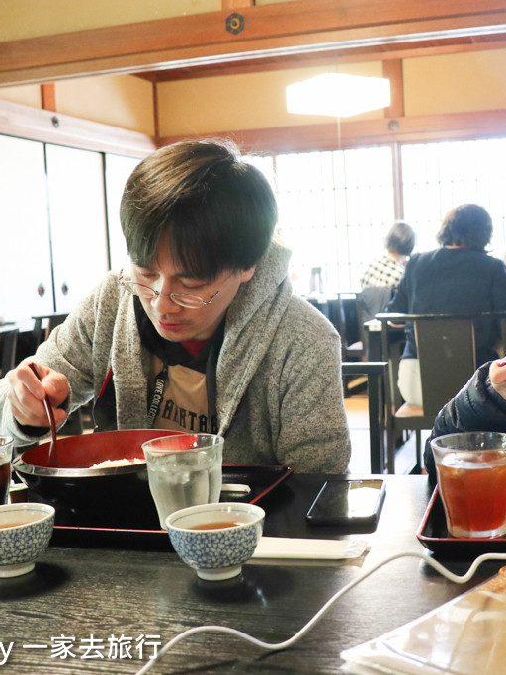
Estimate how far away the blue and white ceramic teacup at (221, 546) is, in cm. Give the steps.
Edges: (166, 529), (263, 529)
Physical size ≈ 9.6 cm
Size in pixels = 263 − 166 = 97 px
Focal length ≈ 760 px
Depth = focal length × physical size / size in pixels = 760 × 9.6 / 97 = 75.2 cm
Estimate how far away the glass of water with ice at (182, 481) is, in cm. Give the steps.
Edges: (165, 436), (164, 529)
Physical size ≈ 11.1 cm
Size in pixels = √((165 − 164)² + (529 − 436)²) = 93 px
Depth = focal length × physical size / size in pixels = 760 × 11.1 / 93 = 90.7 cm
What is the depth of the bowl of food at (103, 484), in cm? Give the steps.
Edges: (14, 468), (175, 433)
Physical size ≈ 21.0 cm
Size in pixels = √((175 − 14)² + (468 − 433)²) = 165 px
Depth = focal length × physical size / size in pixels = 760 × 21.0 / 165 = 96.7 cm
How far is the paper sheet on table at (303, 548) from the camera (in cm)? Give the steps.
Edges: (255, 549), (369, 548)
Physical size ≈ 12.5 cm
Size in pixels = √((369 − 255)² + (549 − 548)²) = 114 px
Depth = focal length × physical size / size in pixels = 760 × 12.5 / 114 = 83.3 cm
